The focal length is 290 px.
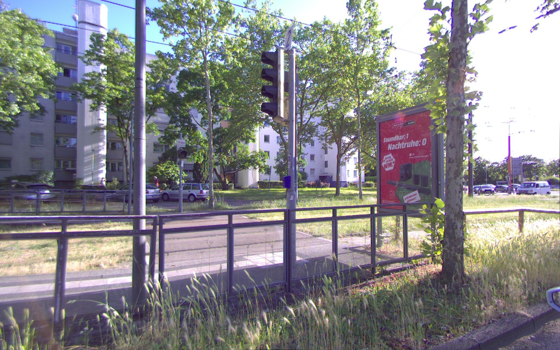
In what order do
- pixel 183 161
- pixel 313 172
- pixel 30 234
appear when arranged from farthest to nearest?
pixel 313 172, pixel 183 161, pixel 30 234

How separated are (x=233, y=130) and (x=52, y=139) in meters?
25.2

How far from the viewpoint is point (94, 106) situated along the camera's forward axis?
27642 millimetres

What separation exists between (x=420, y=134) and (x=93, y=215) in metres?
11.2

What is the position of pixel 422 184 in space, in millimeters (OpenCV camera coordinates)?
(2510, 124, 5125)

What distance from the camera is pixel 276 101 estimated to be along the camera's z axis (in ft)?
14.9

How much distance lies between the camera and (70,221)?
9308 millimetres

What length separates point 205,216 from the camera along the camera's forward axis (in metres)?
11.2

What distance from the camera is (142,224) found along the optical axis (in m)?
9.17

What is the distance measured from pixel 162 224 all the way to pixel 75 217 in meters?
3.54

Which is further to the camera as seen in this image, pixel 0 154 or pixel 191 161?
pixel 191 161

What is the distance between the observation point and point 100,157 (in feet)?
110

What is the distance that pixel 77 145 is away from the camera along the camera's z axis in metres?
32.4

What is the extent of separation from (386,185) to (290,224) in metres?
3.70

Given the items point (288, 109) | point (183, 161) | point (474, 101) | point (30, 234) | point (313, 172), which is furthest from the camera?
point (313, 172)

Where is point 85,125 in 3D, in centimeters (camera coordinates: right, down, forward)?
(-2235, -562, 3271)

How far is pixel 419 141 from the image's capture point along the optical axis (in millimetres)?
5171

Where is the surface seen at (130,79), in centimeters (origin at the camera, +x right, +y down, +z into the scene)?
(-143, -88, 269)

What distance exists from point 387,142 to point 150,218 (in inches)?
348

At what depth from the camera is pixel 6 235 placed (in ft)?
23.2

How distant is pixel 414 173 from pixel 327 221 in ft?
15.7

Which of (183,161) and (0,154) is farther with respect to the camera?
(183,161)
